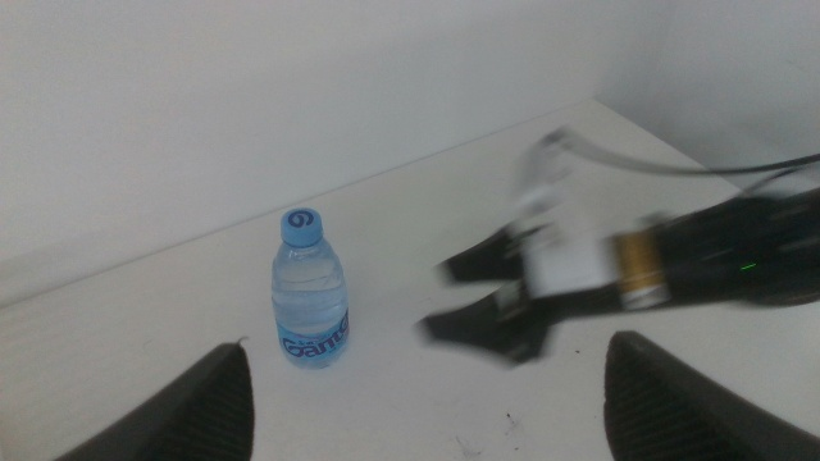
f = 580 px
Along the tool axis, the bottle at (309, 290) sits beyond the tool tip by thirty-two centimetres.
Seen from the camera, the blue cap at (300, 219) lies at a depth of forty-six centimetres.
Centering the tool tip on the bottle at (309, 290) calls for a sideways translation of nine centimetres left.
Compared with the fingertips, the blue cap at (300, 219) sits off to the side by nine centimetres left.
